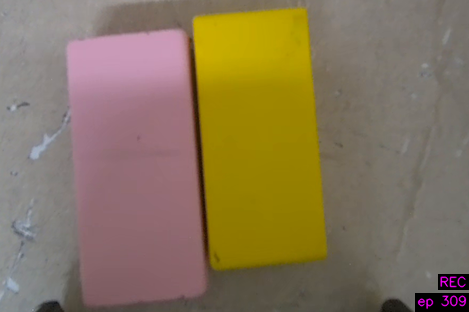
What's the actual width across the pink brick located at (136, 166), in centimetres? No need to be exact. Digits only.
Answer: 3
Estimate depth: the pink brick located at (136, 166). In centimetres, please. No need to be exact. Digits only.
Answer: 9
